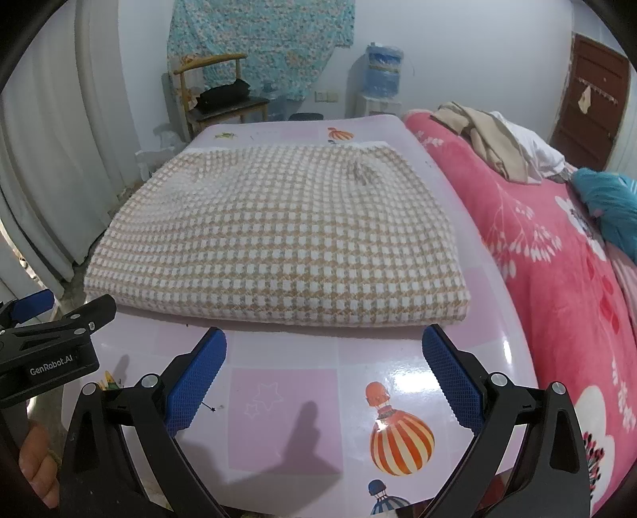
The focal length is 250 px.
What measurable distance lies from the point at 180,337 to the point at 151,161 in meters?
1.460

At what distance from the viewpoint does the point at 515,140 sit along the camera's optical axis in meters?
0.388

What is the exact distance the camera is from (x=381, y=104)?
133.2 centimetres

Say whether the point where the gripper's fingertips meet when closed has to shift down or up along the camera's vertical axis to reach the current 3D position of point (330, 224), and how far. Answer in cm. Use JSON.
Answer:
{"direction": "up", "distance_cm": 7.6}

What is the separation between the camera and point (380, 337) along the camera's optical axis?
0.687 ft

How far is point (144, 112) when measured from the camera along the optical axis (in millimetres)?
1048

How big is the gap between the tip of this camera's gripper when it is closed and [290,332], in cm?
8.9

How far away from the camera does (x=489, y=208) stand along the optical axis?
321mm

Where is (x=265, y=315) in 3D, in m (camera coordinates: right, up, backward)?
(-0.050, -0.042, -0.203)

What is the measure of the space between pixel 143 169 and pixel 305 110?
3.861 feet

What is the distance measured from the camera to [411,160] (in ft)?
1.363

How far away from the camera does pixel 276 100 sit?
1337mm

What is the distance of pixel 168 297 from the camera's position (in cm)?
20.6

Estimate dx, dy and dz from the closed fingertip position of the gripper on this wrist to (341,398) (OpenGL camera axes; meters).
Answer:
(0.013, -0.069, -0.047)

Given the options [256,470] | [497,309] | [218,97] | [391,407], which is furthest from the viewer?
[218,97]

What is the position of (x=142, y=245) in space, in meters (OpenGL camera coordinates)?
(-0.219, 0.025, -0.238)

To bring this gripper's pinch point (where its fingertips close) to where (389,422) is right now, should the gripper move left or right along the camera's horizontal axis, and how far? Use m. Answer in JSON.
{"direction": "right", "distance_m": 0.051}

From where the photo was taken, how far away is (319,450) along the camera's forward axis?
0.148 metres

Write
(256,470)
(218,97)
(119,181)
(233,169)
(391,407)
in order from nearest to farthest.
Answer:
1. (256,470)
2. (391,407)
3. (233,169)
4. (218,97)
5. (119,181)

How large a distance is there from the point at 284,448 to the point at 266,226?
0.195 metres

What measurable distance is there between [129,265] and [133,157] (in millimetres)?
1524

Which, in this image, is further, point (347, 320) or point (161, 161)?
point (161, 161)

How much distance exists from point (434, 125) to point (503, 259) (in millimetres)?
415

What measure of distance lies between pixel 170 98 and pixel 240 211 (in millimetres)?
1834

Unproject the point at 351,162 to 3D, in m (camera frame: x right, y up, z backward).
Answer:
(0.039, 0.145, -0.327)

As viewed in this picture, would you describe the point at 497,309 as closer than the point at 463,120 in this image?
Yes
